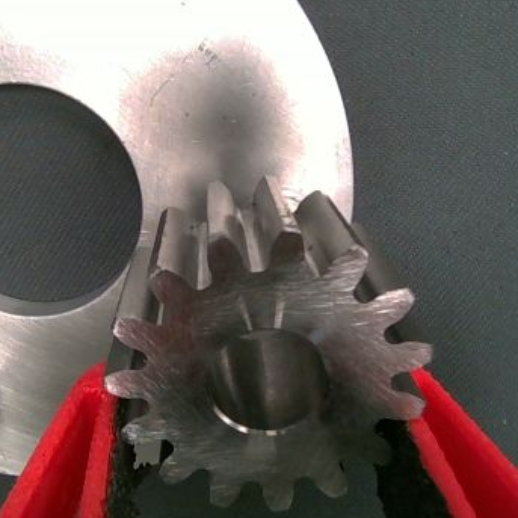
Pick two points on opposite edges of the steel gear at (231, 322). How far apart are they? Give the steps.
Actual size ≈ 3.9 cm
Edges: (157, 238), (347, 455)
Size in the image = √((347 - 157)² + (455 - 238)²) = 288 px
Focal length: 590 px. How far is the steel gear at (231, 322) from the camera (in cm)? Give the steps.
Distance from the camera = focal length × actual size / size in the image = 590 × 3.9 / 288 = 8.0 cm
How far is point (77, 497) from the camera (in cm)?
7.9
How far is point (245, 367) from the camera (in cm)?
7.4
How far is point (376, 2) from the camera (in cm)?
11.5
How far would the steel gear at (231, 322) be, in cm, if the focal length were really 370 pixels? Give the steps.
Distance from the camera = focal length × actual size / size in the image = 370 × 3.9 / 288 = 5.0 cm
